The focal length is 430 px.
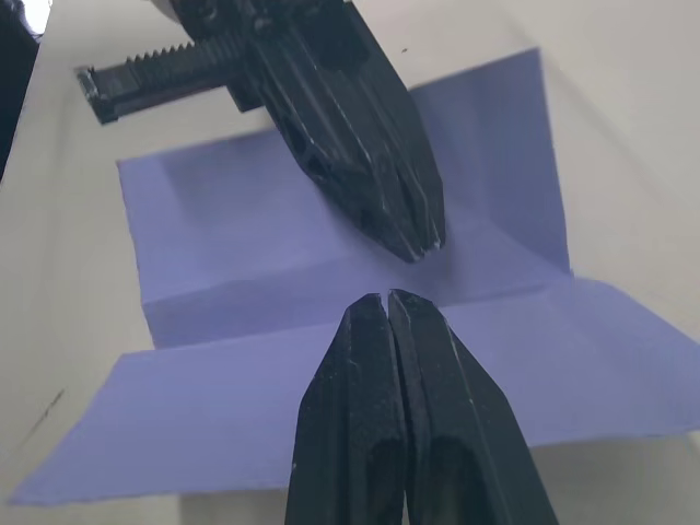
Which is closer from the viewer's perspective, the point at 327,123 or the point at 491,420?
the point at 491,420

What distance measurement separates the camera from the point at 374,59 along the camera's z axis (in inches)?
4.34

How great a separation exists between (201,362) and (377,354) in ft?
0.224

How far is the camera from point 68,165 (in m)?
0.209

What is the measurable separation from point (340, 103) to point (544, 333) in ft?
0.257

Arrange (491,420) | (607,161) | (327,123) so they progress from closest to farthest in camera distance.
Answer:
(491,420) → (327,123) → (607,161)

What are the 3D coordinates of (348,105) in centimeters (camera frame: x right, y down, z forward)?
(0.0, -3.8, 10.4)

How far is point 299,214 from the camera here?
12.8cm

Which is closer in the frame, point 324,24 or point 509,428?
point 509,428

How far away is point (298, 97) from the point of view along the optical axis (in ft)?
0.348

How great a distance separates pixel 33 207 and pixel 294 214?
14.8 cm

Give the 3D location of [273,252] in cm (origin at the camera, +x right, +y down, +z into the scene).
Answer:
(-2.3, -0.2, 12.7)

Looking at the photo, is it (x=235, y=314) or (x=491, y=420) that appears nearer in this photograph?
(x=491, y=420)

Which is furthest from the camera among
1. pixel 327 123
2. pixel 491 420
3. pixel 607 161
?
pixel 607 161

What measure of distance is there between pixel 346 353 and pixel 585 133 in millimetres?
146

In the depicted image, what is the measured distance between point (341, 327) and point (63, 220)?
0.169 m

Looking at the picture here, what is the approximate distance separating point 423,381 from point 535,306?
72 mm

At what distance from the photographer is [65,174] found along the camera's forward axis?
20.5 centimetres

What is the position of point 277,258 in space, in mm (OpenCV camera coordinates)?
(-22, 0, 127)

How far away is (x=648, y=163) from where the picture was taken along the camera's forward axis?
0.157 metres

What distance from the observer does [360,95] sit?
0.106 metres

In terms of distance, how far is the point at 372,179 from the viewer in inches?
4.00

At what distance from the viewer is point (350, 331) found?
0.075 meters
